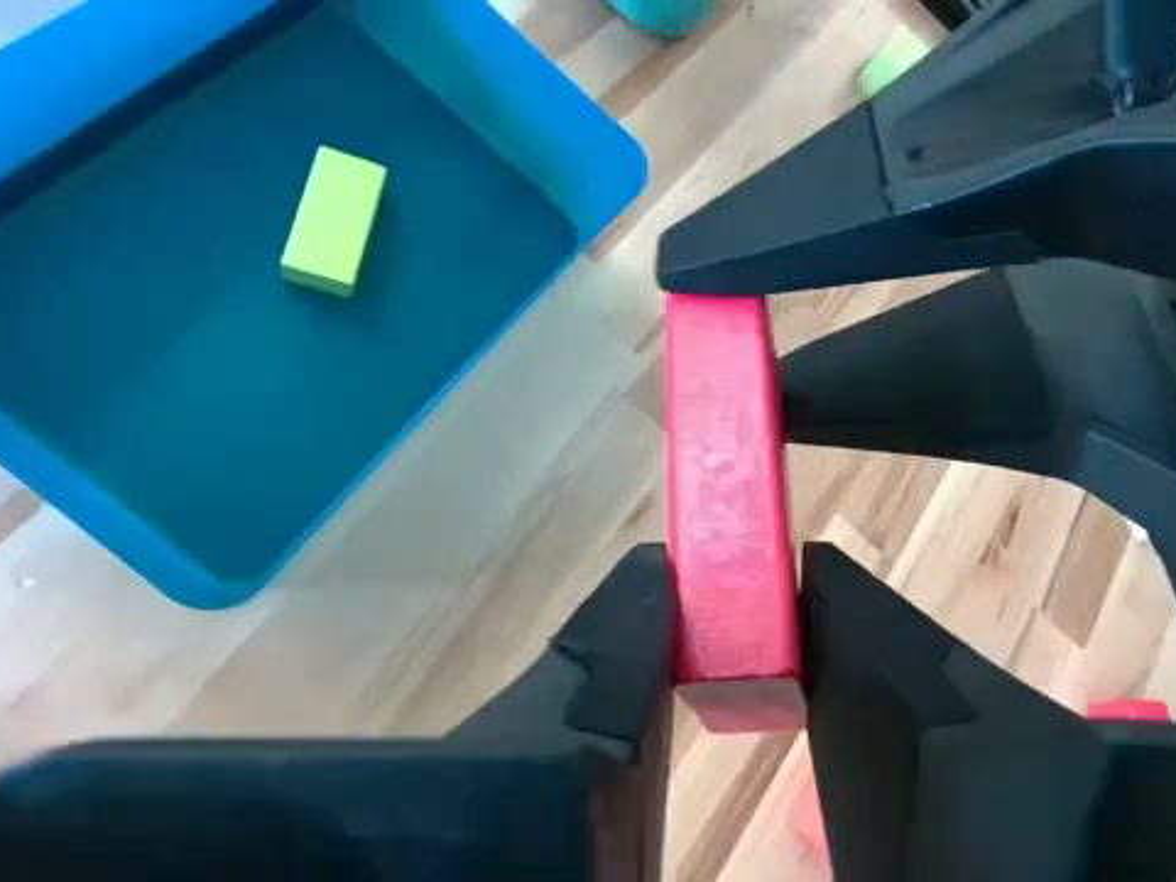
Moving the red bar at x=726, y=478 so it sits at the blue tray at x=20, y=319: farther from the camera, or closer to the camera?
farther
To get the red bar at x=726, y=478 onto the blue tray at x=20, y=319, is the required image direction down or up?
up
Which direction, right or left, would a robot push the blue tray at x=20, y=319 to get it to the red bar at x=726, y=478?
right
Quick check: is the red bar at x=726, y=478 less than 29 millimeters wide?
yes
